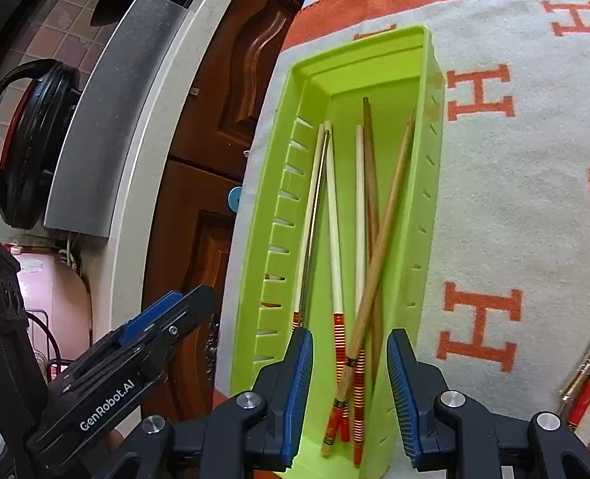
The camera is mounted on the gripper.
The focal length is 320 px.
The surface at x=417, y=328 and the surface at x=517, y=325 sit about 2.4 inches from each other.
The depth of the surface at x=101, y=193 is 13.5 inches.
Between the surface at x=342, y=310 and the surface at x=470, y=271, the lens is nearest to the surface at x=470, y=271.
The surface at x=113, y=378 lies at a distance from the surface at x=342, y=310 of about 5.9 inches.
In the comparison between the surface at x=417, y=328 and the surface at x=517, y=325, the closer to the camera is the surface at x=517, y=325.
